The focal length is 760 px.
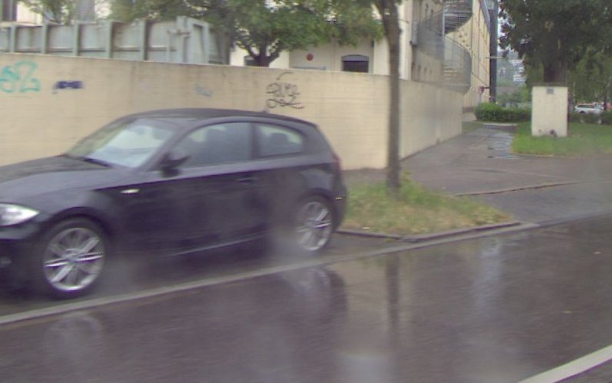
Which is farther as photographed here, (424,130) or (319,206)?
(424,130)

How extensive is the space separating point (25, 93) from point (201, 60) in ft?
10.3

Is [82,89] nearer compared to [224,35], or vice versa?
[82,89]

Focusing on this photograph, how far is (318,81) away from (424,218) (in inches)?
226

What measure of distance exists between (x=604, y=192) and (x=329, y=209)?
7.11 m

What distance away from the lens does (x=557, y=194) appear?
12.9 meters

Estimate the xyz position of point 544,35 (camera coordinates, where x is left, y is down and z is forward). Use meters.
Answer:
(-14.30, -9.06, 46.20)

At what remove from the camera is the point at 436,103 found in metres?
26.4

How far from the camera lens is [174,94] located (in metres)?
12.3

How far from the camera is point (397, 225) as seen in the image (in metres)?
9.07

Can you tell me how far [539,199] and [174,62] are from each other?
615cm

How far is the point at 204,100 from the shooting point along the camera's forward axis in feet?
41.9

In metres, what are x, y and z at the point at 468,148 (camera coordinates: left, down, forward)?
(-4.28, -1.12, 20.50)

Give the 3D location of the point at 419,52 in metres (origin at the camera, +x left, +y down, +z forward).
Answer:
(-6.78, -8.11, 45.77)

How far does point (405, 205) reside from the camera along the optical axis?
1003 centimetres

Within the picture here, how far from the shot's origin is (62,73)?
432 inches

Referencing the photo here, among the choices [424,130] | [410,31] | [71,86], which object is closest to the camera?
[71,86]

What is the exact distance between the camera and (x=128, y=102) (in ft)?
38.6

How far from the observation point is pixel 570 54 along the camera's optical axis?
50.4 meters

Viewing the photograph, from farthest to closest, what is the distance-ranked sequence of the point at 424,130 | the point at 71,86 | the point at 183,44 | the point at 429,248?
1. the point at 424,130
2. the point at 183,44
3. the point at 71,86
4. the point at 429,248

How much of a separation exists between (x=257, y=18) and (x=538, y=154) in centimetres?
841

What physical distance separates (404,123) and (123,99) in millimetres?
9285

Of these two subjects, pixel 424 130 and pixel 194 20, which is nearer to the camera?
pixel 194 20
